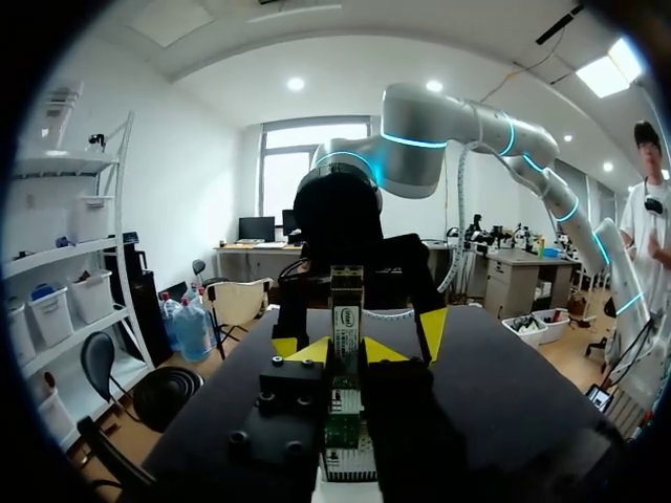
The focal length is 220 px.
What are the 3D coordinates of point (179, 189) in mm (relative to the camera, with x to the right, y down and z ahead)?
(-1802, -730, 1818)

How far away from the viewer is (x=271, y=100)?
7.139ft

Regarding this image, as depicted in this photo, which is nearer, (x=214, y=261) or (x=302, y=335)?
(x=302, y=335)

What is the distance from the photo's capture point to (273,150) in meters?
3.025

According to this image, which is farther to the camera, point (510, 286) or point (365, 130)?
point (365, 130)

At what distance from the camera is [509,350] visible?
36.6cm

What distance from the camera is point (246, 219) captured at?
3002mm

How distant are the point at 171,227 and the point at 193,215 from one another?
38.7 cm

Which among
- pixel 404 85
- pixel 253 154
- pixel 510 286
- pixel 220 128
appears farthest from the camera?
pixel 253 154

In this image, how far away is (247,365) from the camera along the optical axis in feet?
1.209

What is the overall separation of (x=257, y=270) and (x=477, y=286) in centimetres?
285.5

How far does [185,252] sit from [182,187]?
28.64 inches

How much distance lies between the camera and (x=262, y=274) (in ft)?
9.844

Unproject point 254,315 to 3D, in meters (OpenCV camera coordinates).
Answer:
(-0.637, 0.416, 1.406)

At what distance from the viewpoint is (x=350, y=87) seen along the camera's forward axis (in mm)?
2019

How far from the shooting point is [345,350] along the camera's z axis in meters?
0.101

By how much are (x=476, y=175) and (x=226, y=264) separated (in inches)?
147.54

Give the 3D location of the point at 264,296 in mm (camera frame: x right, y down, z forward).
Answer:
(-547, 269, 1406)

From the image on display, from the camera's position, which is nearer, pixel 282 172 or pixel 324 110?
pixel 324 110

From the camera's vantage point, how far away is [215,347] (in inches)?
59.95

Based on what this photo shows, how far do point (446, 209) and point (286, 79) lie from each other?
265.4 centimetres

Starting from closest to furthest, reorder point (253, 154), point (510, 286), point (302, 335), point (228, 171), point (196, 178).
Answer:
point (302, 335) < point (510, 286) < point (196, 178) < point (228, 171) < point (253, 154)

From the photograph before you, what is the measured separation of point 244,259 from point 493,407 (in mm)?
3239
